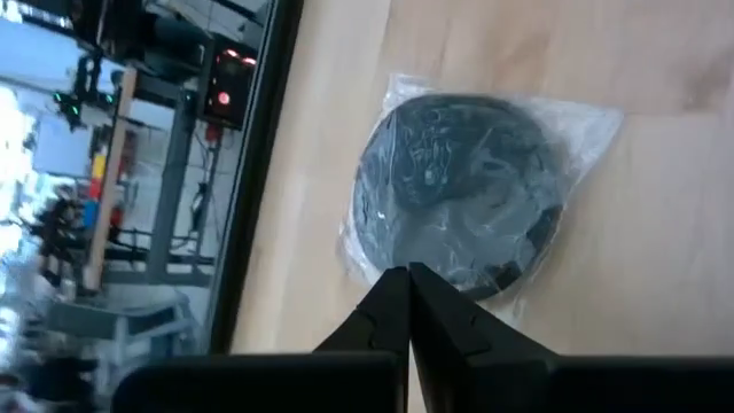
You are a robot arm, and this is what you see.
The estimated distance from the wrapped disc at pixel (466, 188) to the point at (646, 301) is 5.2 centimetres.
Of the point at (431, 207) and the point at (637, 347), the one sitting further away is the point at (431, 207).
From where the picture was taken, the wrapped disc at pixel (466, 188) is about 11.1 centimetres away.
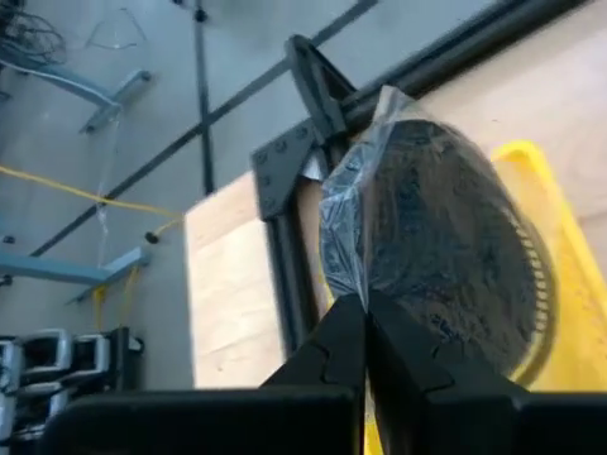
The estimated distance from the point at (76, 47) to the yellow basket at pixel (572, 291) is 358.2 centimetres.
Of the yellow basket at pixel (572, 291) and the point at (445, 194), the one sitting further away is the yellow basket at pixel (572, 291).
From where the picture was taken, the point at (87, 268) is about 205.4 centimetres away.
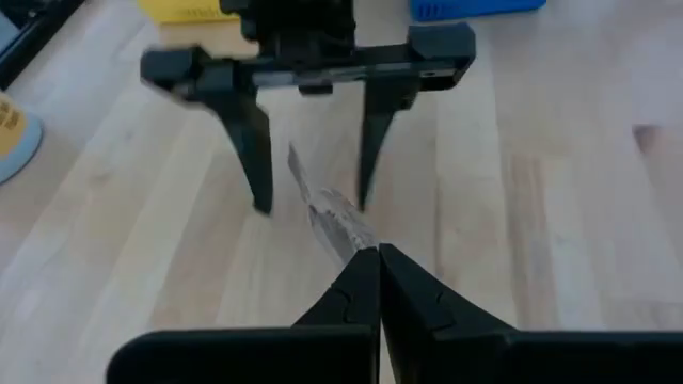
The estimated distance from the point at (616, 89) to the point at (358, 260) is 29.0 centimetres.
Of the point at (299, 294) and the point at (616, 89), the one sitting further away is the point at (616, 89).
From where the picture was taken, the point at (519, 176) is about 24.2 centimetres away.
